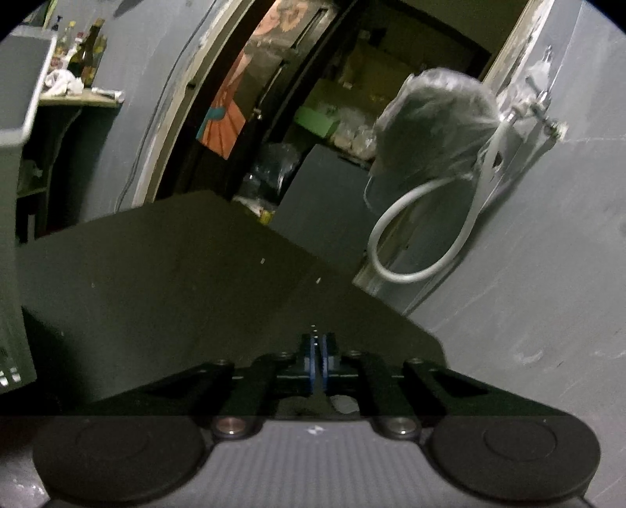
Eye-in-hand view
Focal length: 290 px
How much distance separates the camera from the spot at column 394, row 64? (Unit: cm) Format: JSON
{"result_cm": 152.8}
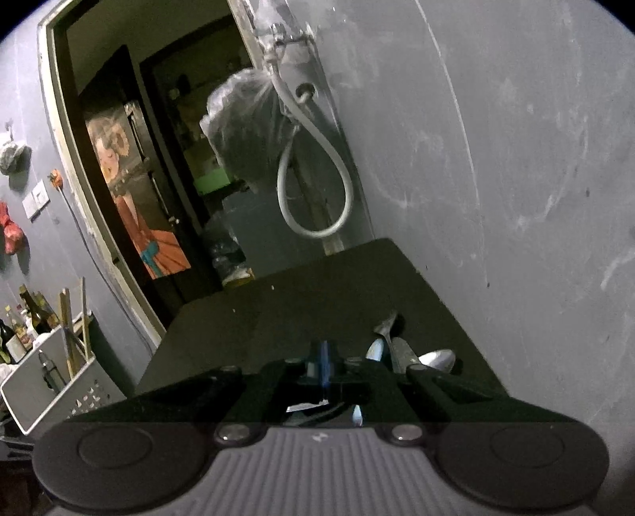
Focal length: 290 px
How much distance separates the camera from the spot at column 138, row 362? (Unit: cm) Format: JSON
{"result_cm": 101.0}
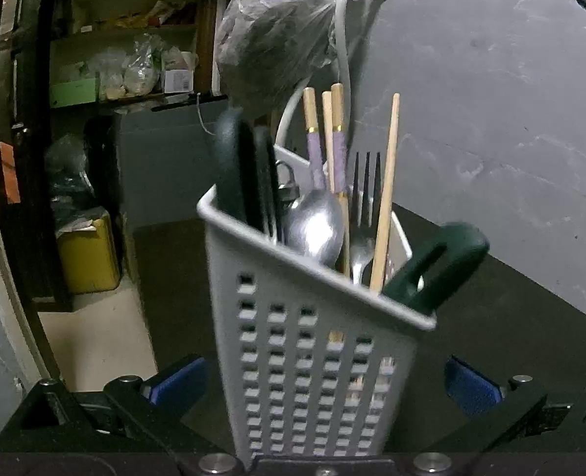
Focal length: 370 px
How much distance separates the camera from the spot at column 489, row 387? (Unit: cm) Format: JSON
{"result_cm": 9.1}
